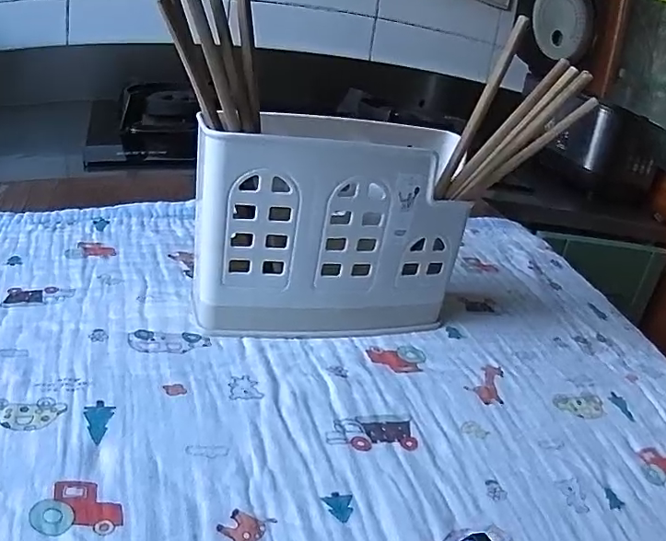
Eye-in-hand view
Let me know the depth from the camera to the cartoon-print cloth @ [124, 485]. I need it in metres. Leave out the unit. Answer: 0.249
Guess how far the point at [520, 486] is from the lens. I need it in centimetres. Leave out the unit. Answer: 30.1
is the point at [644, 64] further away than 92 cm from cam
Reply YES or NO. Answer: YES
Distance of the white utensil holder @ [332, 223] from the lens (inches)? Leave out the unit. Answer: 14.3
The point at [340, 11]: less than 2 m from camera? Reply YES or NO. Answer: YES
